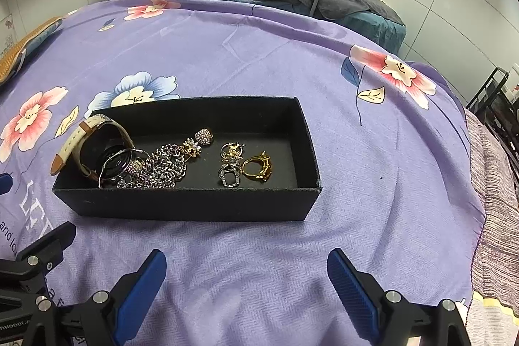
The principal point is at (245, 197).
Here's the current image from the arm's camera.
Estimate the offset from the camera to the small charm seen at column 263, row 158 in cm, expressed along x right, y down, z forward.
(1.5, -2.6, 18.4)
